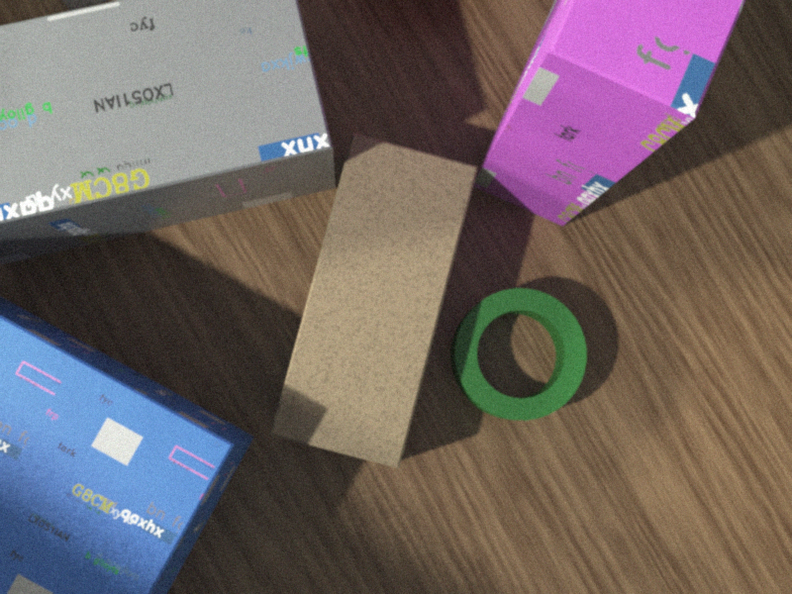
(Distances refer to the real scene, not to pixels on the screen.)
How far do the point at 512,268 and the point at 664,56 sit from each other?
0.18 m

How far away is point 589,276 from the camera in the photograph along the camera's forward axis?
46.1 centimetres

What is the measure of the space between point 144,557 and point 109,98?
0.472 ft

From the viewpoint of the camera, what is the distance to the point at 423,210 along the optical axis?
0.42m

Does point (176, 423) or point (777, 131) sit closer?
point (176, 423)

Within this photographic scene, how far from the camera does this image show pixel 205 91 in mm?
385

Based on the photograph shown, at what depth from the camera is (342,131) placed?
462mm

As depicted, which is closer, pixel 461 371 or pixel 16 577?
pixel 16 577

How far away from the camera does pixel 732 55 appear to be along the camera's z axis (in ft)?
1.54

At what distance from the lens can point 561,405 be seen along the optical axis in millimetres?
437

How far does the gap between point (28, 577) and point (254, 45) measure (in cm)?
17.9

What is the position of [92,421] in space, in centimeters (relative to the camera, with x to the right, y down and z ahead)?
(-9.3, 3.8, 37.0)

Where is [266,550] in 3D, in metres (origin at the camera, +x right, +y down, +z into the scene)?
(-0.048, 0.094, 0.447)

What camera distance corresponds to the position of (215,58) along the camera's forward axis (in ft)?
1.27

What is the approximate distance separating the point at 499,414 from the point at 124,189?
155 mm

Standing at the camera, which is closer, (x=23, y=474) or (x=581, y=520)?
(x=23, y=474)

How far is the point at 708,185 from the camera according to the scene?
0.47 m

